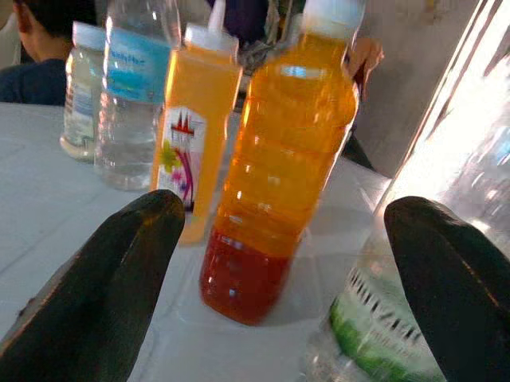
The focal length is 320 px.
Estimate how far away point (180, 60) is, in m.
0.214
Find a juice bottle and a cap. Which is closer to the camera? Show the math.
Juice bottle: at (301, 99), depth ≈ 16.0 cm
Cap: at (89, 36), depth ≈ 31.6 cm
Comparison: 16.0 < 31.6
Closer to the camera: juice bottle
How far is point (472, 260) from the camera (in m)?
0.066
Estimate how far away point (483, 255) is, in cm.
6.5
